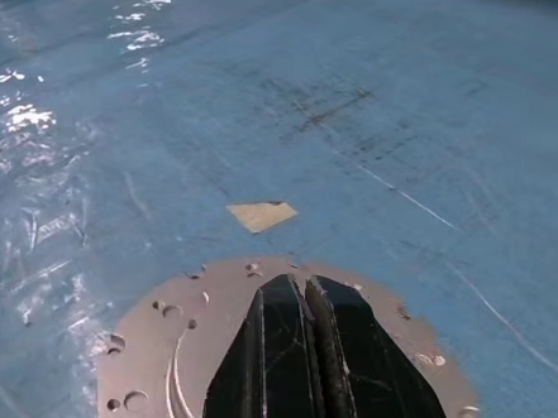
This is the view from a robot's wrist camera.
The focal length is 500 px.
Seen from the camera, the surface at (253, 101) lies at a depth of 33.2 cm.
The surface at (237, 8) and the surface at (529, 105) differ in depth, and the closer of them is the surface at (529, 105).
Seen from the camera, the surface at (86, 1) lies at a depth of 57.2 cm.
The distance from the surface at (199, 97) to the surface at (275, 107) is 6.0 cm.
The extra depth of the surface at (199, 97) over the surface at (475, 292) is 15.6 cm.
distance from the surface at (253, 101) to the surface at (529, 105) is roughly 16.0 cm
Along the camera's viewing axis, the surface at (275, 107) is 32.3 cm out.
